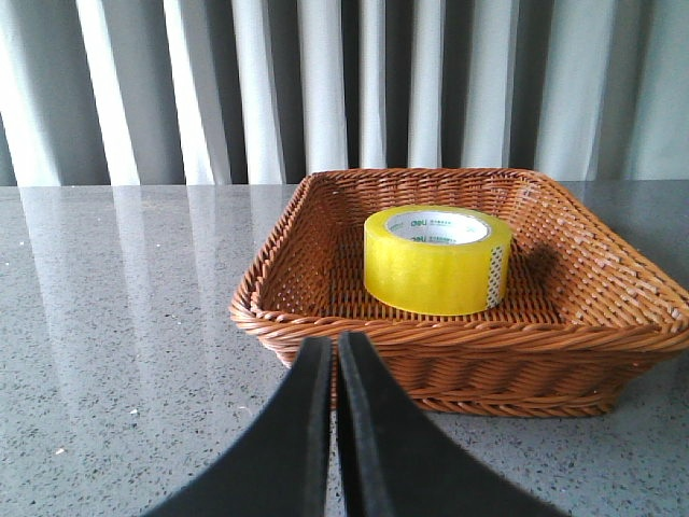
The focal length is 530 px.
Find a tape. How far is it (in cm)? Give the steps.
Pixel: (436, 259)
Edge pixels: (364, 257), (507, 263)
Apparent size = √((507 − 364)² + (263 − 257)²) = 143 px
Physical size ≈ 10.5 cm
Depth = focal length × physical size / apparent size = 530 × 10.5 / 143 = 38.9 cm
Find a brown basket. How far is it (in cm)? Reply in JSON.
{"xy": [589, 315], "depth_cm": 34.3}
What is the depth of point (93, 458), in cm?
27.4
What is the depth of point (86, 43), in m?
0.733
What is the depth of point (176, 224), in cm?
62.4
